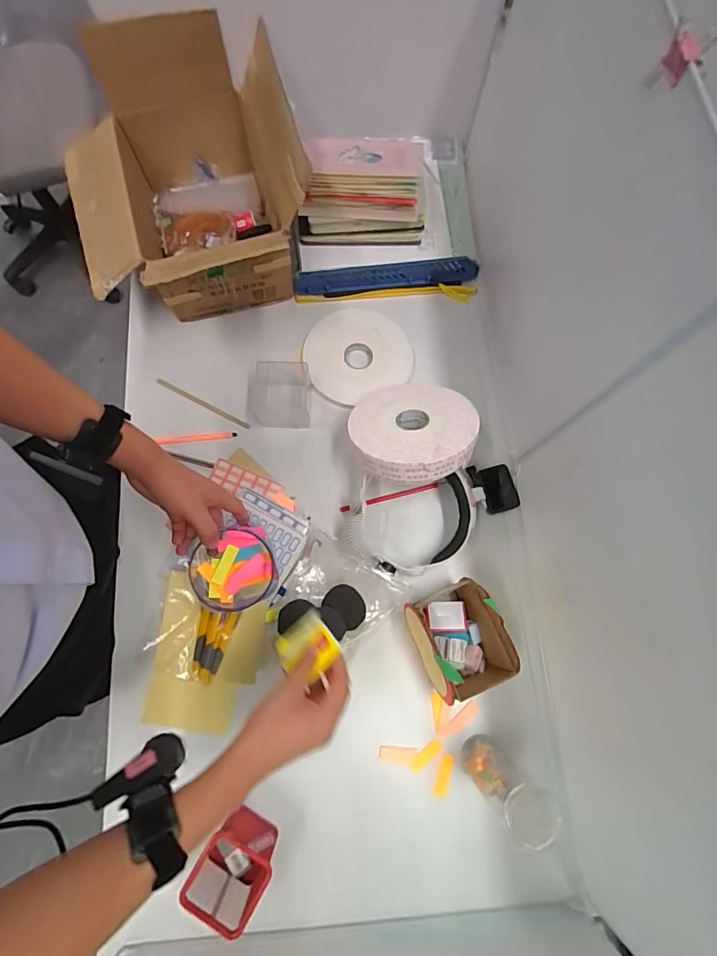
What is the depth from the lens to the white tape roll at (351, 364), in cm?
74.2
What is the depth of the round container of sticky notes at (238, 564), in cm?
56.2
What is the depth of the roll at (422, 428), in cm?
65.0
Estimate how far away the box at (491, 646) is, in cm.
60.3
